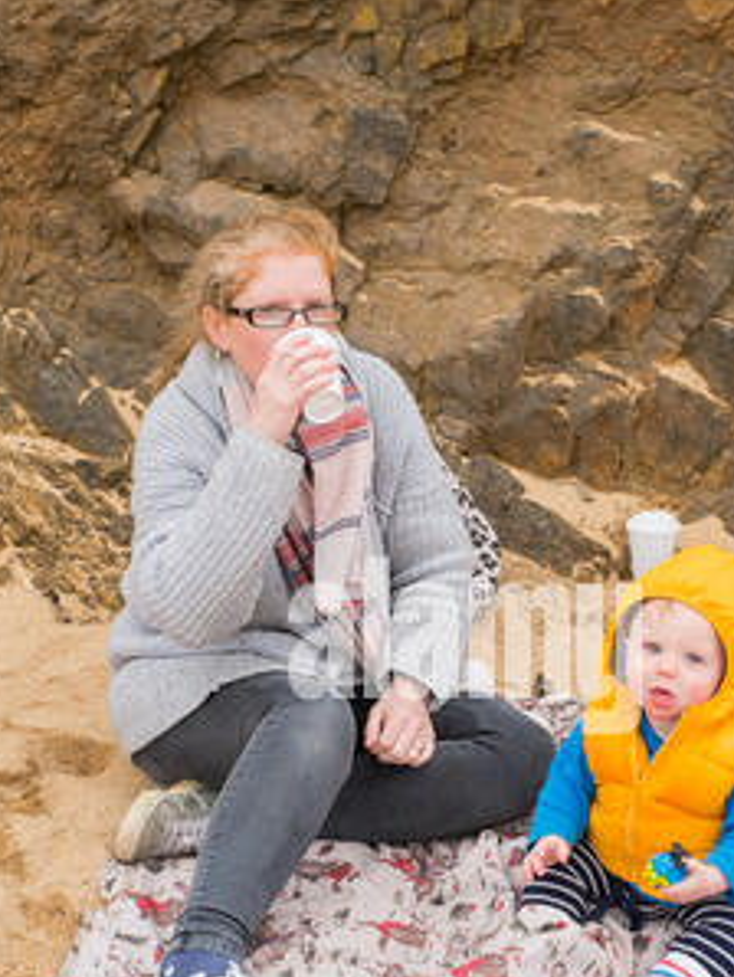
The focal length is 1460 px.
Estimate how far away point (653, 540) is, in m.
4.109
